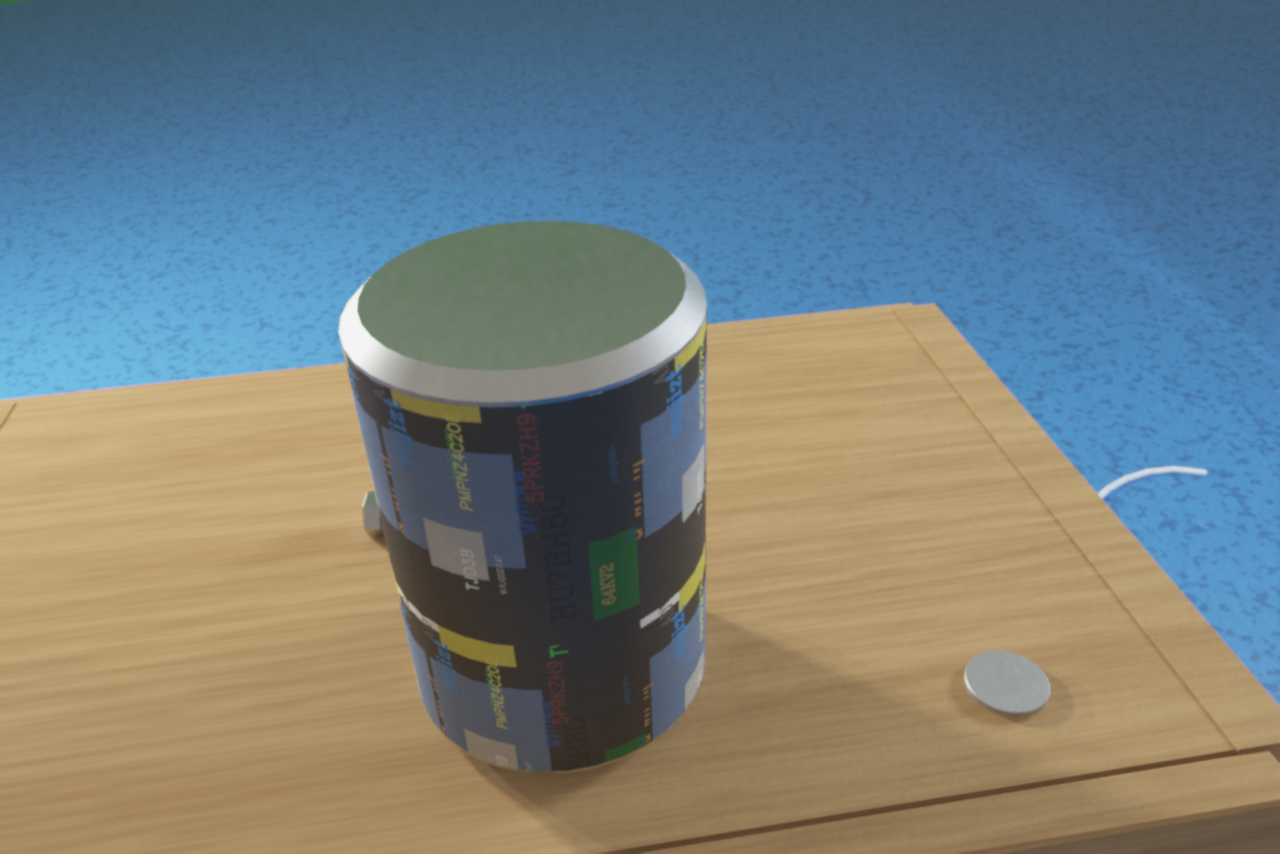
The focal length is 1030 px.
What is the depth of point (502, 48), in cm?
183.8
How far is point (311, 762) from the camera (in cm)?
24.8
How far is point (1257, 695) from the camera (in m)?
0.254
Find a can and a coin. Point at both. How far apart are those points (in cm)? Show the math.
Can: pixel (541, 483), depth ≈ 19.1 cm
Coin: pixel (1007, 684), depth ≈ 25.8 cm
Difference in the image plane ≈ 12.2 cm
Depth difference = 25.8 - 19.1 = 6.7 cm
Total distance = √(difference in the image plane² + depth difference²) = √(12.2² + 6.7²) = 13.9 cm
